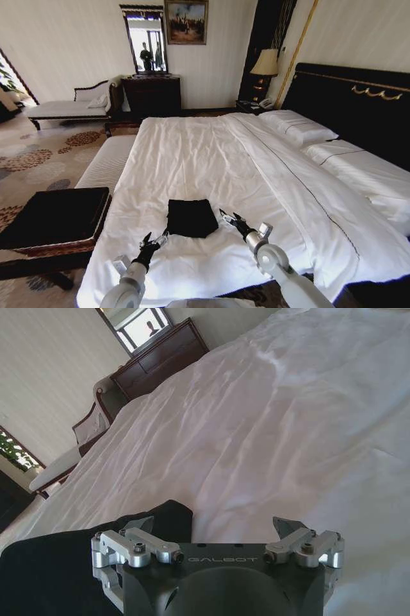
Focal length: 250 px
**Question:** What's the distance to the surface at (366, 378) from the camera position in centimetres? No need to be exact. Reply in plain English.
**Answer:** The camera is 34 cm from the surface at (366, 378).

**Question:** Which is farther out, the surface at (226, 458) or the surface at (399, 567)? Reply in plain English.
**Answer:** The surface at (226, 458) lies farther out.

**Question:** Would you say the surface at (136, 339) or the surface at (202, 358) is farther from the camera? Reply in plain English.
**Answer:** Looks like the surface at (136, 339).

